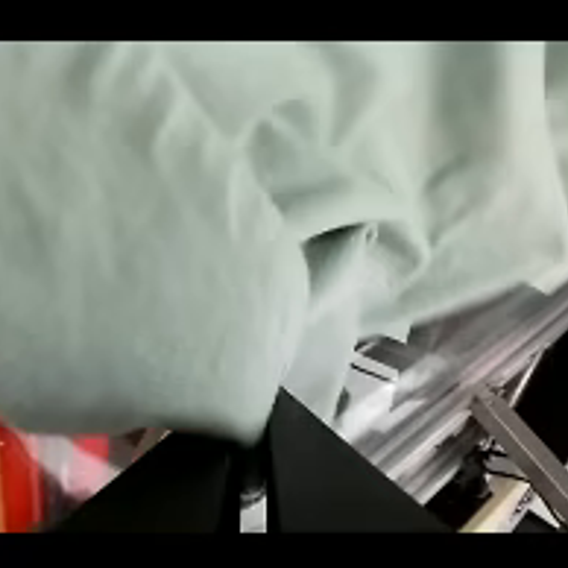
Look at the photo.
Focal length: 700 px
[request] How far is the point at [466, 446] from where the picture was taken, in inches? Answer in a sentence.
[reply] From the lens, the point at [466, 446] is about 27.7 in away.
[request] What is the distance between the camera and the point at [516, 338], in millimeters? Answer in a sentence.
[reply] The point at [516, 338] sits 652 mm from the camera.
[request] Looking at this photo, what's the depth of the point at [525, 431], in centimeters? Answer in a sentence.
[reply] The point at [525, 431] is at a depth of 56.6 cm.
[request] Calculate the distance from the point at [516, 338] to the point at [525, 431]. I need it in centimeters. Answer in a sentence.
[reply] A string stretched from the point at [516, 338] to the point at [525, 431] would measure 11.1 cm.
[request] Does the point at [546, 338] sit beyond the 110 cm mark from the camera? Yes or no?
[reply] No
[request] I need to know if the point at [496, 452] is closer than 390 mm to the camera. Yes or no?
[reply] No
